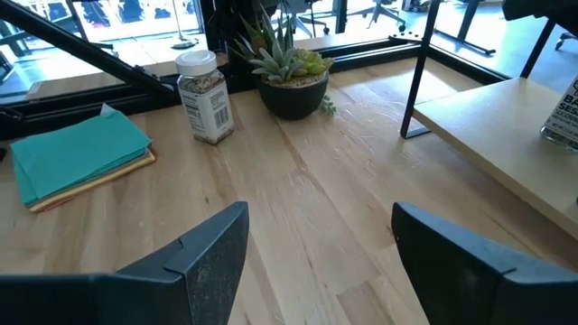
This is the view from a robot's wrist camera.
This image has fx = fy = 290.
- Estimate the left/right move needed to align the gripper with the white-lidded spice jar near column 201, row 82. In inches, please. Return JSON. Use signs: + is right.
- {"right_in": -4.5}
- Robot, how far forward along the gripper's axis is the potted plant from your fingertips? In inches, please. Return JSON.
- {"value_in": 11.4}
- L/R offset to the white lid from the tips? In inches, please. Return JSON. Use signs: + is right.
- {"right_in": -4.6}
